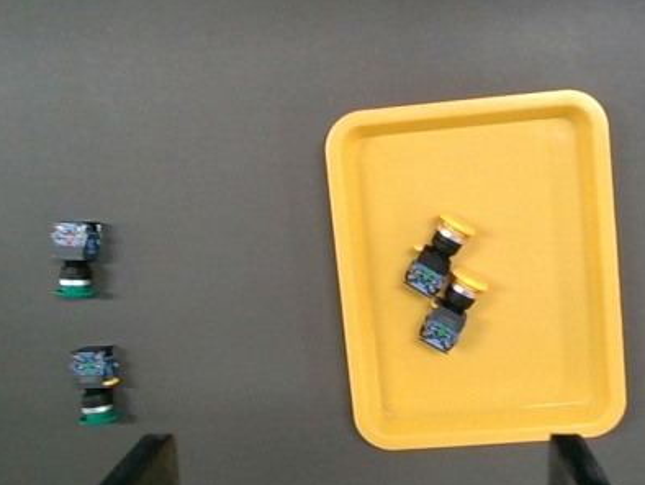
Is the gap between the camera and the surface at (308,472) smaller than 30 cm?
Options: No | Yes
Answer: No
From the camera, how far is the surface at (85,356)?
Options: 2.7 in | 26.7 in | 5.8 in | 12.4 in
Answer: 26.7 in
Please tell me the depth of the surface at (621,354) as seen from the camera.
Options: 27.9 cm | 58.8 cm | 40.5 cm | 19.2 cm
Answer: 58.8 cm
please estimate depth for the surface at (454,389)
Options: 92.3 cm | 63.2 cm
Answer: 63.2 cm
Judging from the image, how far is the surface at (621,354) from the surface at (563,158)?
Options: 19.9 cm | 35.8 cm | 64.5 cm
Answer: 19.9 cm
